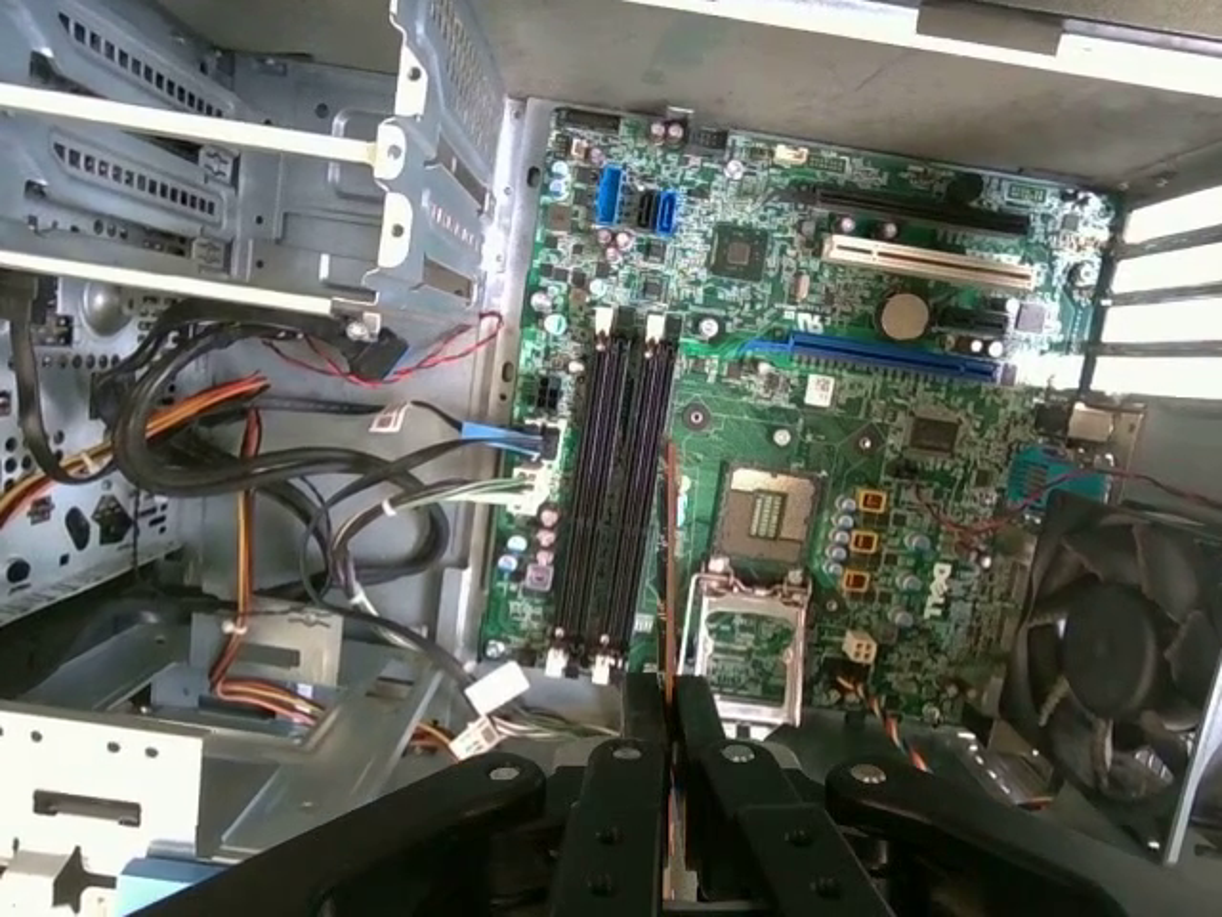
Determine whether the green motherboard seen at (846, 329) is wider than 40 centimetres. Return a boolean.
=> false
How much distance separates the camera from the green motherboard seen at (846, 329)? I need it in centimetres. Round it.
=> Its depth is about 32 centimetres.
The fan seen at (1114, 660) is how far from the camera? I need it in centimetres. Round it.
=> 24 centimetres or so.
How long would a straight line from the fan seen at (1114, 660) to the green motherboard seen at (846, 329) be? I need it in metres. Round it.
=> 0.16 metres
